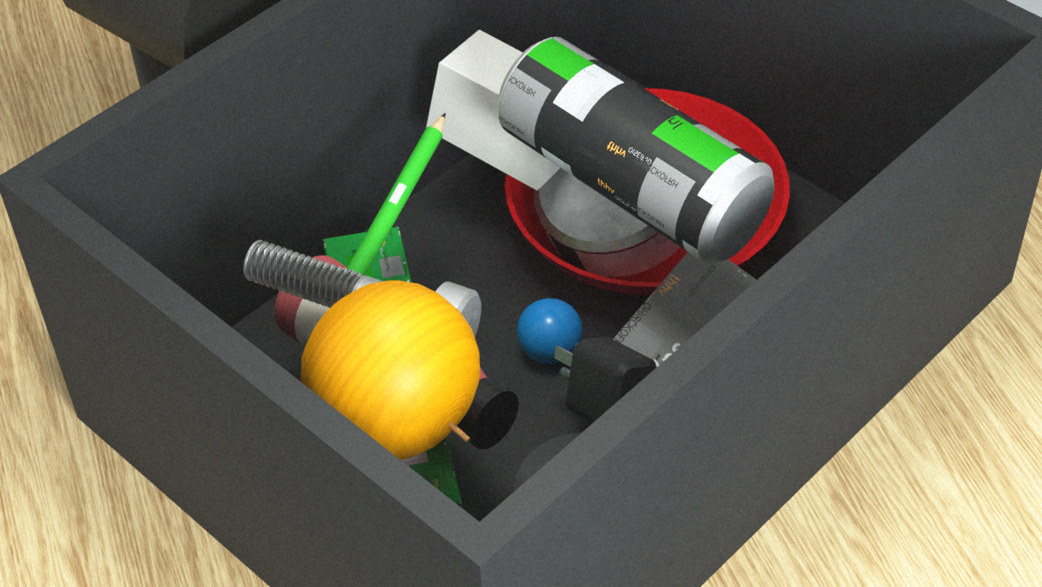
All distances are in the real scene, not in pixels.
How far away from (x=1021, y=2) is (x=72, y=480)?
1.828 metres

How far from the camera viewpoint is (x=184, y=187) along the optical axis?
84.8 centimetres

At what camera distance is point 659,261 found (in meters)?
0.919

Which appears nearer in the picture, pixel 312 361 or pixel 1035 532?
pixel 312 361

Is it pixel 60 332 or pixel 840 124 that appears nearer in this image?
pixel 60 332

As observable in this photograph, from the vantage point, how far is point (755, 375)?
2.412ft

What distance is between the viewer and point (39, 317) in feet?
3.102

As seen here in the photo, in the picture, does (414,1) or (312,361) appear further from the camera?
(414,1)

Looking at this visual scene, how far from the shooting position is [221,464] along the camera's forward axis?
77.4 centimetres

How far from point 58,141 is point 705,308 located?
1.067 feet

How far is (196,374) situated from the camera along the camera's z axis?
0.729 m

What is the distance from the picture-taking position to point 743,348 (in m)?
0.710

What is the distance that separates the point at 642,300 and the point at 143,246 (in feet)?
0.872

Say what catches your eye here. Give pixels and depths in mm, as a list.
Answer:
- charger [601, 375]: 827 mm
- pen [397, 197]: 839 mm

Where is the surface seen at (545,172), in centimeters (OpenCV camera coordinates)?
(1.2, -6.2, 90.4)

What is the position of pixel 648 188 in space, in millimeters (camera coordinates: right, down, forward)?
(58, -48, 794)

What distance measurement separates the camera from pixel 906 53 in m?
0.885

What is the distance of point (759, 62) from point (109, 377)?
15.54 inches
